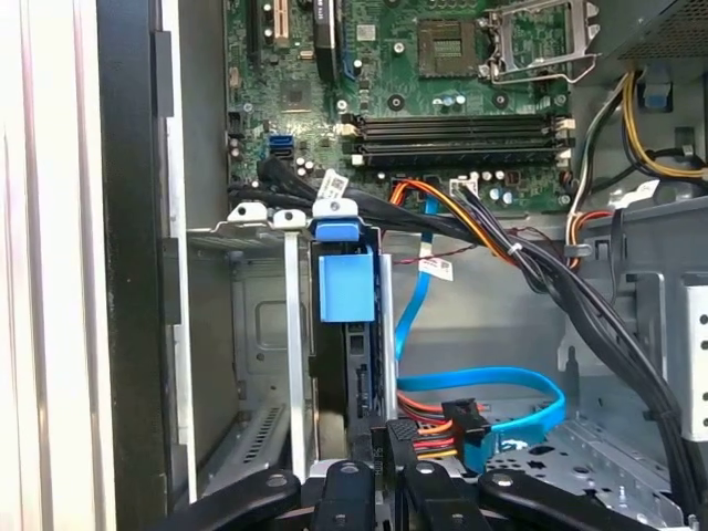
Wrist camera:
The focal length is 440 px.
Q1. So how far away from us is the disk at pixel column 333, row 375 in this picture, in mm? Digits only.
A1. 177

Q2. For this image, determine the depth of the point at column 21, row 227. (in mm) Digits only.
A2. 327

Q3. I'm trying to figure out if the point at column 468, row 245 or the point at column 688, row 221 is closer to the camera. Which?
A3. point at column 688, row 221

Q4. How far does the point at column 25, row 459 lie from the point of view of this shot, in mm? Digits only.
A4. 327

